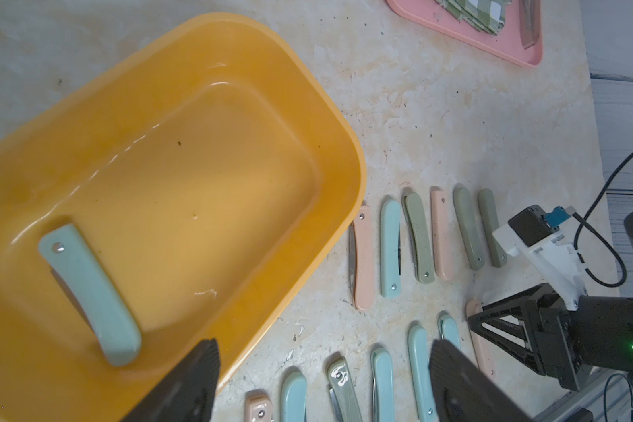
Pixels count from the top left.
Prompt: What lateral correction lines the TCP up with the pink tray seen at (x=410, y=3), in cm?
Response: right: 12.0 cm

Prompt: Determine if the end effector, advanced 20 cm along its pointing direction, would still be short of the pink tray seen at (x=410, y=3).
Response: yes

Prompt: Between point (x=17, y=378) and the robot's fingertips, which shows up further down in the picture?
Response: point (x=17, y=378)

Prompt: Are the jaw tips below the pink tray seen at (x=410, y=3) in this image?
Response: yes

